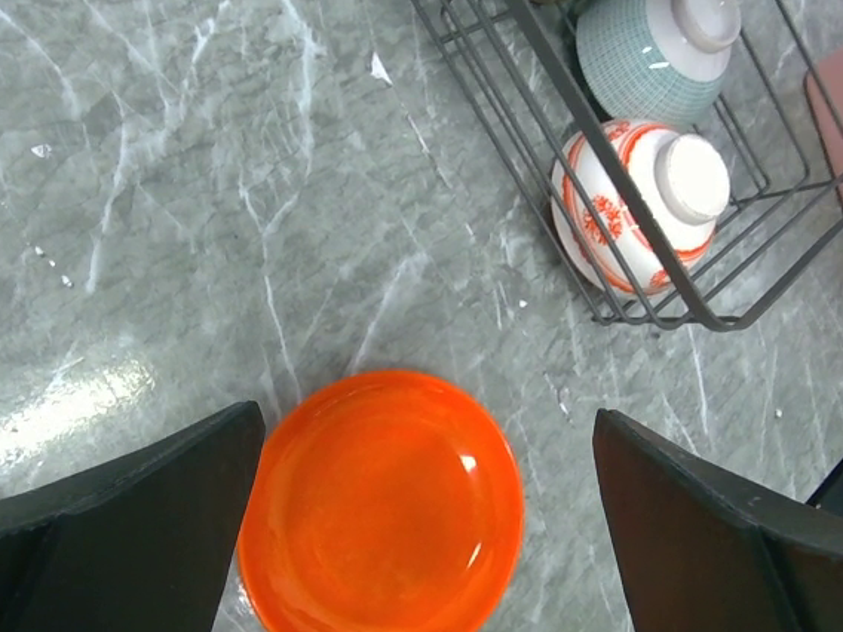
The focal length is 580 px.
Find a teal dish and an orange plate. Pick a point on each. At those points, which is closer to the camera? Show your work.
Teal dish: pixel (653, 49), depth ≈ 34.4 cm
Orange plate: pixel (383, 524), depth ≈ 30.1 cm
Compare the depths: 30.1 < 34.4
Closer to the camera: orange plate
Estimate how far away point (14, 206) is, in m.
0.251
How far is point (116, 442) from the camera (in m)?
0.259
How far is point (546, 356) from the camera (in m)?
0.363
